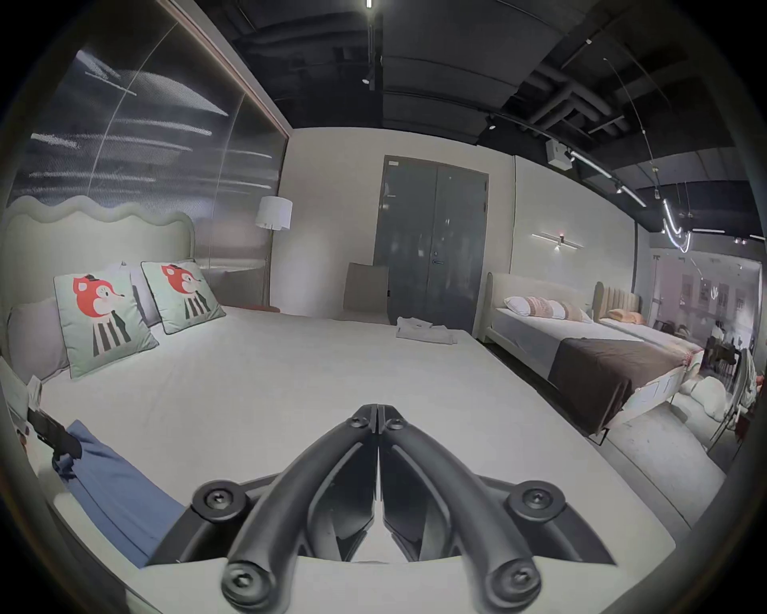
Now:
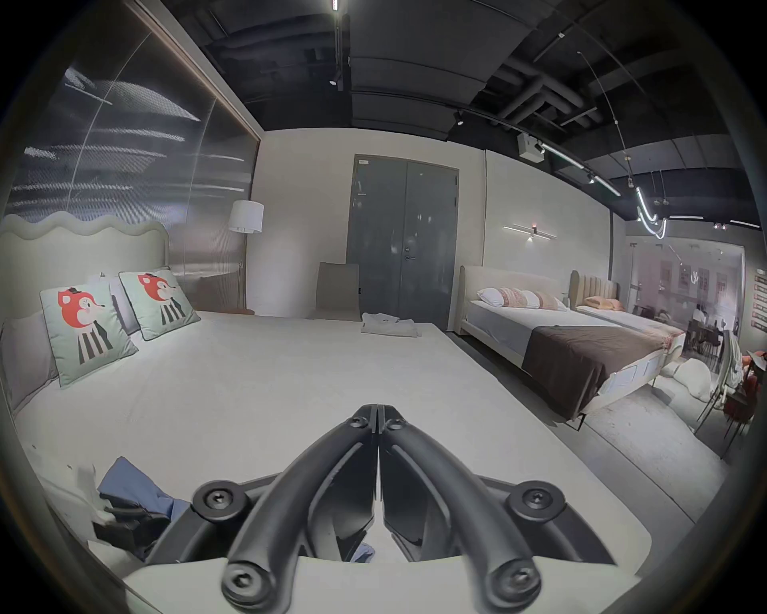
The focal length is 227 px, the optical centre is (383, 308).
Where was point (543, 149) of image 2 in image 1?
[572, 156]
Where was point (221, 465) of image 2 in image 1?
hidden
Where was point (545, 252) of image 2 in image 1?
[571, 261]
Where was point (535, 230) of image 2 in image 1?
[562, 239]
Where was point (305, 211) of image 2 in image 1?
[333, 210]
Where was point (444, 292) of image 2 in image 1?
[470, 299]
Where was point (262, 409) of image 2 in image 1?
[301, 418]
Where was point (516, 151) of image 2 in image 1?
[545, 158]
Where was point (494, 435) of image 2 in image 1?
[541, 449]
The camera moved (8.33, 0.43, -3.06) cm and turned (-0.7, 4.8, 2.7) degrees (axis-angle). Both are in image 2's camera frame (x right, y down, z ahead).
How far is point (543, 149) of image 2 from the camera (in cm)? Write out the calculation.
Same point in image 1: (572, 156)
Lens distortion: too large to triangulate
Depth by eye ~ 192.4 cm
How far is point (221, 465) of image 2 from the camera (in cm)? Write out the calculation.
Same point in image 1: hidden, so can't triangulate
Depth by eye ~ 27.2 cm
